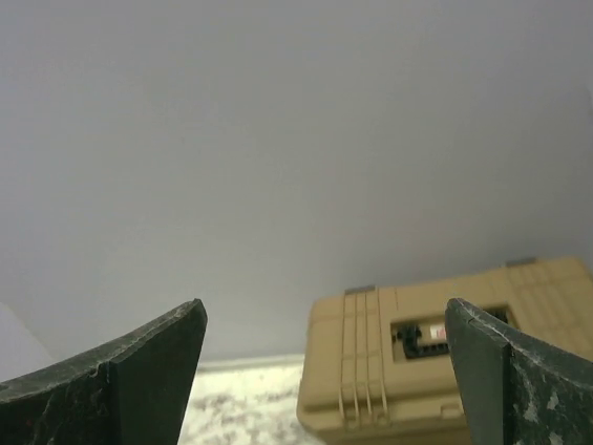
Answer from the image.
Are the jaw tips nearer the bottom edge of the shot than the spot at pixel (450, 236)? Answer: Yes.
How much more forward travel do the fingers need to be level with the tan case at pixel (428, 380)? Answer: It's 12.9 cm.
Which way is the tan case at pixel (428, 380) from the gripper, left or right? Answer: Right, judging by the image.
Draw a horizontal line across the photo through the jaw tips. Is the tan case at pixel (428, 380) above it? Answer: No.
